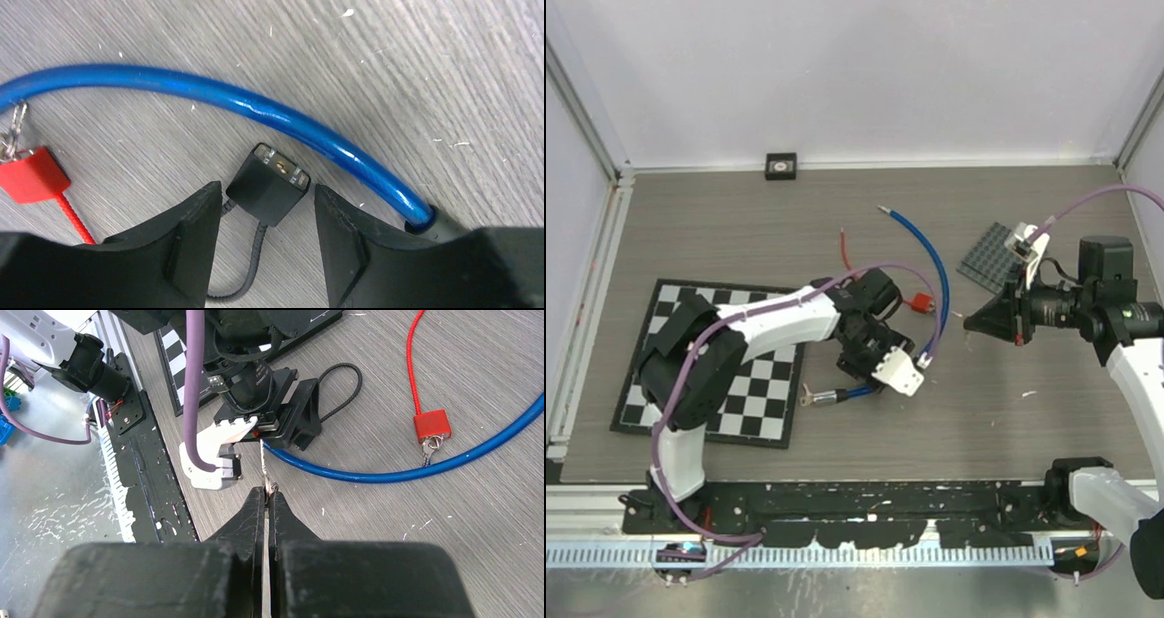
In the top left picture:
Q: How far do I need to slide sideways to line up with the little black lock at <269, 182>?
A: About 0.2 cm right, I think.
Q: Tell me the distance from the viewpoint to the little black lock at <269, 182>.
A: The depth is 14.1 cm.
